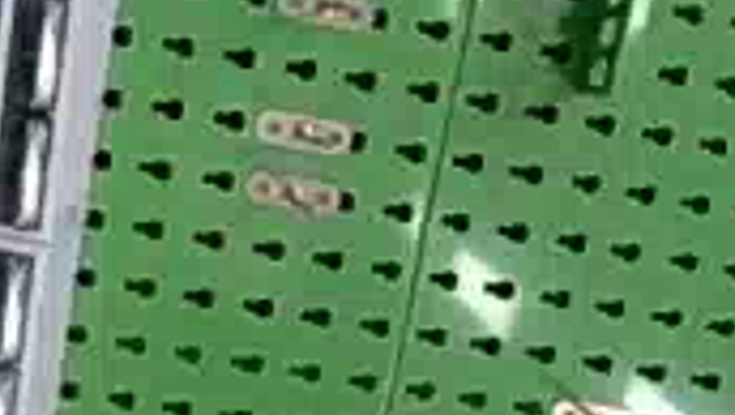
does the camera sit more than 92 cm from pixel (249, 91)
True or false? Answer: false
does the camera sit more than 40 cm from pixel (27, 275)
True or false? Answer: true
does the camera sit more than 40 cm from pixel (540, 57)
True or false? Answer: true
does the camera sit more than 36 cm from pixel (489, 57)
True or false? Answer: true
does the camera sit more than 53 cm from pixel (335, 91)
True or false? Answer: true
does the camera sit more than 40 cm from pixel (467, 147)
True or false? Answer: true
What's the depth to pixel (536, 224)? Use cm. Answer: roughly 77.8 cm
